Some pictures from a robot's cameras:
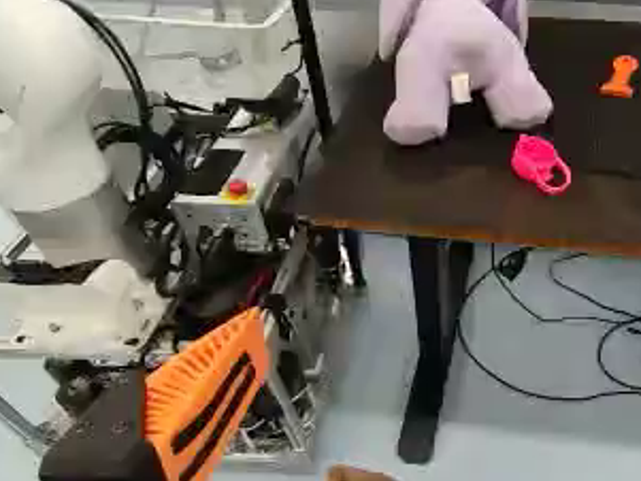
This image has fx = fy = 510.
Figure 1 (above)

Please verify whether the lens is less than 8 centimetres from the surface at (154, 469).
no

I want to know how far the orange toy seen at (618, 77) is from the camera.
about 65.8 centimetres

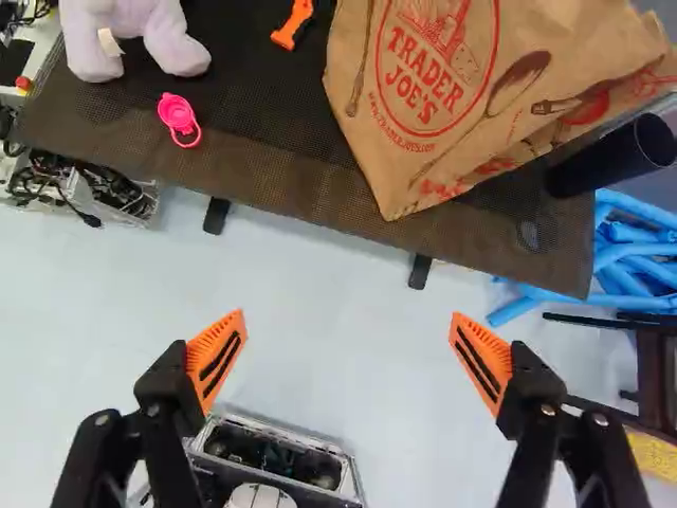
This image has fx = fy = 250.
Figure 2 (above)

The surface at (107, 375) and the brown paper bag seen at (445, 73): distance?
about 136.4 centimetres

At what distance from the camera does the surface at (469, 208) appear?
about 49.4 centimetres

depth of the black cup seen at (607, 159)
about 39.5 centimetres

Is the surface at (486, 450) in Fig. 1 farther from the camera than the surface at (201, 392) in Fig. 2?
yes

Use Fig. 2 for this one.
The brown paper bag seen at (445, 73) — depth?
about 30.8 centimetres

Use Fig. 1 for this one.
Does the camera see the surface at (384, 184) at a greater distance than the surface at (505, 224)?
yes

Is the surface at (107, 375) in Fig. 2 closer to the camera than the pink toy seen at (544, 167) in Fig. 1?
no

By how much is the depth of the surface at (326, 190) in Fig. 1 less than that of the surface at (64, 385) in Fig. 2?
30.5 centimetres

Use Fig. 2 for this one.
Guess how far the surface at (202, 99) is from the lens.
about 44.0 centimetres

